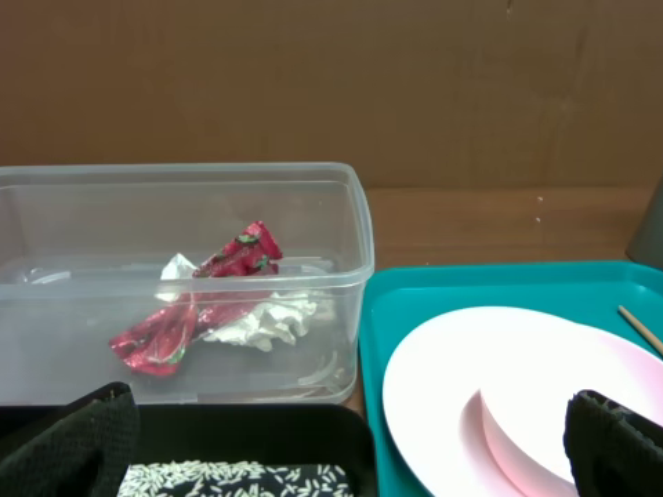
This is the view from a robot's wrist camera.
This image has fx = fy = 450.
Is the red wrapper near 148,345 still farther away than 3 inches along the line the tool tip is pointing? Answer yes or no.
Yes.

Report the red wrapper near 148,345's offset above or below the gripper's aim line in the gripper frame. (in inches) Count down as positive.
3.7

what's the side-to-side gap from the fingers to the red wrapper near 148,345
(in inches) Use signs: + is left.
4.7

